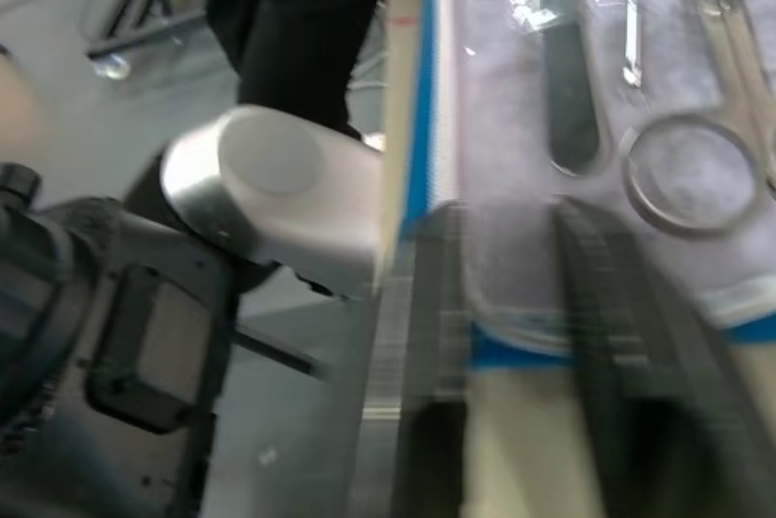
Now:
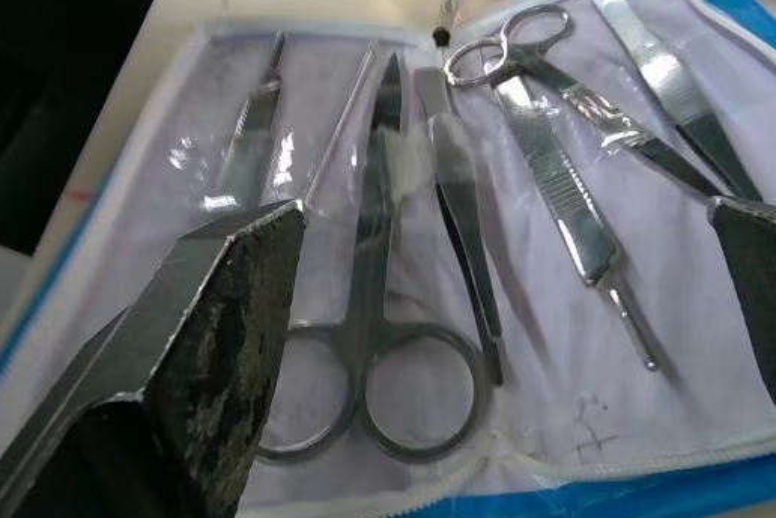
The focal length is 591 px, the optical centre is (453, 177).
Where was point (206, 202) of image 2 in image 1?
[530, 22]
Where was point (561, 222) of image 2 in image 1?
out of view
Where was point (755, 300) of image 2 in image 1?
on the gripper
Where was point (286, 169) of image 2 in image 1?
out of view
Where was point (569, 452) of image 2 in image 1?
out of view
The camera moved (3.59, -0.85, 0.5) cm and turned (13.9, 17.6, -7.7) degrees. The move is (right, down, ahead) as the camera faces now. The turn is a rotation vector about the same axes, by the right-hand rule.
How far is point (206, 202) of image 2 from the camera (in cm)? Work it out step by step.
In image 1: (530, 22)
Lens distortion: small
Corrected for the turn = (530, 22) rotated by (-13.9, -17.6, 7.7) degrees = (357, 168)
Parallax in x = 357 - 206 = 151 px
Pixels from centre = 357 - 453 = -96 px
Depth = (focal length * move right - pixels from centre * move ahead) / parallax = (591 * 3.59 - (-96) * 0.5) / 151 = (2121.69 - (-48)) / 151 = 2169.69 / 151 = 14.4 cm
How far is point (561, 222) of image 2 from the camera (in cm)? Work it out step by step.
In image 1: out of view, so can't triangulate
Estimated depth ≈ 13.3 cm
